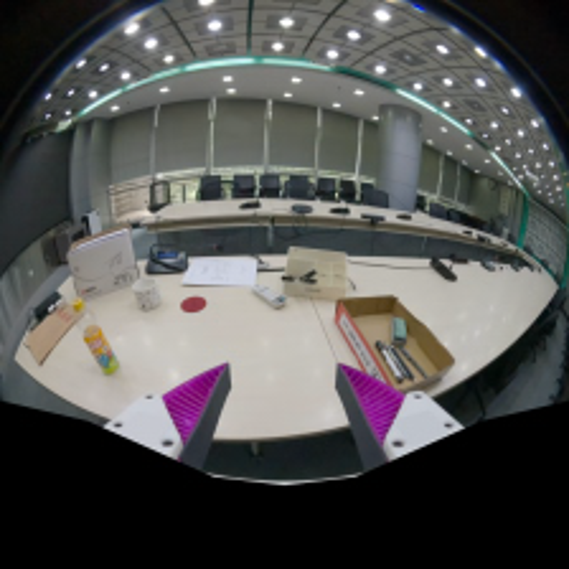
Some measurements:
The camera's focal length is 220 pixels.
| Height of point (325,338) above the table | 0.000 m |
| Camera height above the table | 0.424 m |
